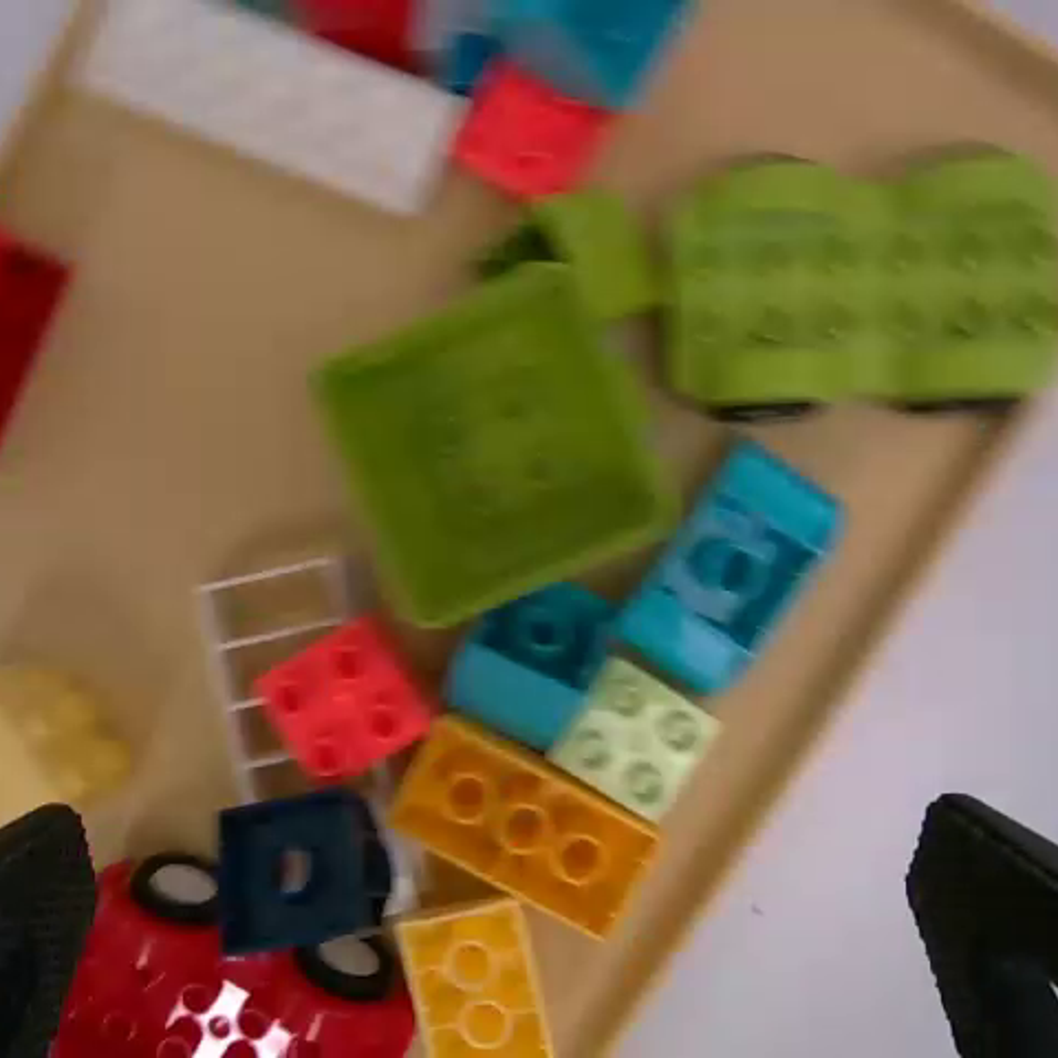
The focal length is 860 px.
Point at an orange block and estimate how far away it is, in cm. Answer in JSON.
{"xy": [525, 825], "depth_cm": 22.0}
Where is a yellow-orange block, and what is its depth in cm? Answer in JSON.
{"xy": [474, 984], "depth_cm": 22.3}
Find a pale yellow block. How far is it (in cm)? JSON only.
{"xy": [14, 743], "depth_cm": 21.5}
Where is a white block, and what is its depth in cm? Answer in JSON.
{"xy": [272, 102], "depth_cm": 22.1}
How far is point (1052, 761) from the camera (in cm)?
23.6
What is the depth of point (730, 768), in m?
0.24
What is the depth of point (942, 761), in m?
0.24
